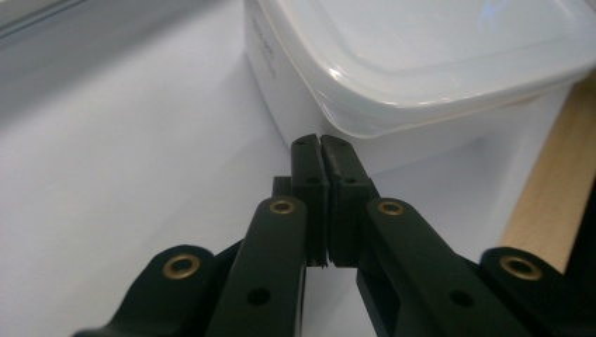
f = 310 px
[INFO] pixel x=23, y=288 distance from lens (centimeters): 10.3
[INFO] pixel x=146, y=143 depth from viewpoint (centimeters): 13.3
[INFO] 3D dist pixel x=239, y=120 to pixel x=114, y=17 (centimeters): 9.0
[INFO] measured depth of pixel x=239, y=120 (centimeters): 14.6
